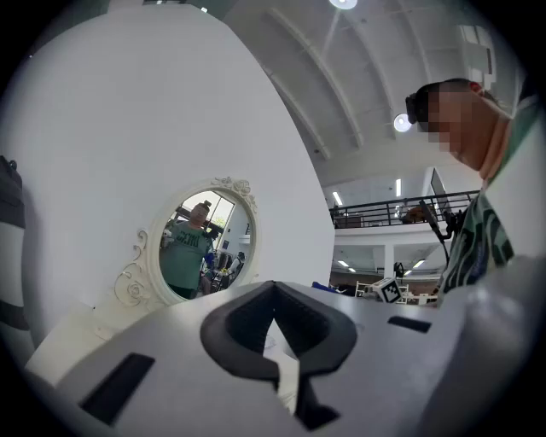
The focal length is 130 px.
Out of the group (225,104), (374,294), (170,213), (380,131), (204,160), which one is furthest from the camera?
(380,131)

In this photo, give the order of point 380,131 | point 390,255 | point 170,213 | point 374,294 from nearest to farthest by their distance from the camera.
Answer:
point 374,294, point 170,213, point 390,255, point 380,131

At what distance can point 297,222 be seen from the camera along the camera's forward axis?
1.124 meters

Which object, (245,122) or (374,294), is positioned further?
(245,122)

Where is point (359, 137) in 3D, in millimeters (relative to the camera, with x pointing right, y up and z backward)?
(3199, 2987, -3800)

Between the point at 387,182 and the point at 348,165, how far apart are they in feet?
6.029

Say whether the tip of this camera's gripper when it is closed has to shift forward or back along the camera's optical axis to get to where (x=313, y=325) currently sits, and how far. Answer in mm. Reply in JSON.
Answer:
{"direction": "back", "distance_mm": 47}

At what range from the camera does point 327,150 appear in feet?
15.286

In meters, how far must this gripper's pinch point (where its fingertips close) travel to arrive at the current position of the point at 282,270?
0.859

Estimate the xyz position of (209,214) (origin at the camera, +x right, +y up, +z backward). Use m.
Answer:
(-0.319, 0.017, -0.603)

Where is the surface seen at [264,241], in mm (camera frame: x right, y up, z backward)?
(-59, -151, -803)

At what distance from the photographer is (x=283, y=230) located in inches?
37.87

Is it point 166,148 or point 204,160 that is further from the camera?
point 204,160

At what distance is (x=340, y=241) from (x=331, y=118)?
4.224 metres

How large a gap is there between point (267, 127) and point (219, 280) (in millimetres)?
1185

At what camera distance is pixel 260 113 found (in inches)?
36.83

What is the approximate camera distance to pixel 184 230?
50.4 centimetres

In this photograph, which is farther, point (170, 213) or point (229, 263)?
point (229, 263)

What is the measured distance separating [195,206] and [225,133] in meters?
0.478

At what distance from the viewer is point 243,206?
28.99 inches

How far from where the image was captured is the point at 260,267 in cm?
75.3

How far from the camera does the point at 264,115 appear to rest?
962mm

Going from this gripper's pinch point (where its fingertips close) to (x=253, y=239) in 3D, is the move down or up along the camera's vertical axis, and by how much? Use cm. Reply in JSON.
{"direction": "down", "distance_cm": 7.3}

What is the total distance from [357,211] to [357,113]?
3.447m

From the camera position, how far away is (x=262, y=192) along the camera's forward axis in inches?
33.34

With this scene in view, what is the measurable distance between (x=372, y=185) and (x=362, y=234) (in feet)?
9.151

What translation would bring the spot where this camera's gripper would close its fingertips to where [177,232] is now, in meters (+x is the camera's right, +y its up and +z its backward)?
(-0.420, -0.009, -0.364)
